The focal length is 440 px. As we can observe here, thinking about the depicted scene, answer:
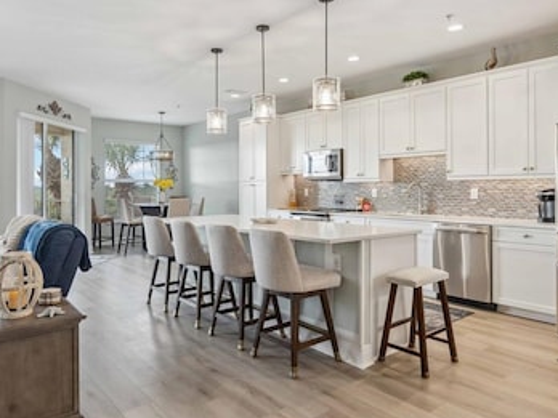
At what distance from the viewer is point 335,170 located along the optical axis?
19.8ft

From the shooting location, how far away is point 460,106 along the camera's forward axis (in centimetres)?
474

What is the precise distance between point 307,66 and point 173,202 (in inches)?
155

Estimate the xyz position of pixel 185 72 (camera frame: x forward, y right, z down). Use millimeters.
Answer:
(5435, -1209, -1750)

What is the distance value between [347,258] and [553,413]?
1.43m

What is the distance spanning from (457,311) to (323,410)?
7.93 feet

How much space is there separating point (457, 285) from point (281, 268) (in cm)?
246

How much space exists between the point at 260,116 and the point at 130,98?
3.97m

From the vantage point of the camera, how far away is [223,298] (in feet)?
14.4

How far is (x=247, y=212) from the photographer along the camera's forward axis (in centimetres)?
720

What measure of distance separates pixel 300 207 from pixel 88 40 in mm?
3994

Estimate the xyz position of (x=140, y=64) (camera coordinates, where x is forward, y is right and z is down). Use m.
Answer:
(5.05, -1.67, -1.73)

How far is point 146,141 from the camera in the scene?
9730 mm

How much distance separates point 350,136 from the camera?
19.4ft

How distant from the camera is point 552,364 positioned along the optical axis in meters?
3.20

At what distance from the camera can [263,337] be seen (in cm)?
365

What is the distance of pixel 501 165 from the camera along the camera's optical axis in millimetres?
4474

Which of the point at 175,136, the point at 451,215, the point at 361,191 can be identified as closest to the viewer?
the point at 451,215

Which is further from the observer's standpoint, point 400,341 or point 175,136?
point 175,136

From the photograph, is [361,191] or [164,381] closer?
[164,381]

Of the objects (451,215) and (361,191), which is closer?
(451,215)

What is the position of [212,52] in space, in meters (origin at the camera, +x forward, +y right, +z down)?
(4.59, -0.73, -1.70)

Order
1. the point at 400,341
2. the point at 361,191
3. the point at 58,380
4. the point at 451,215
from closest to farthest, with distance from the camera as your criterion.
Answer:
1. the point at 58,380
2. the point at 400,341
3. the point at 451,215
4. the point at 361,191
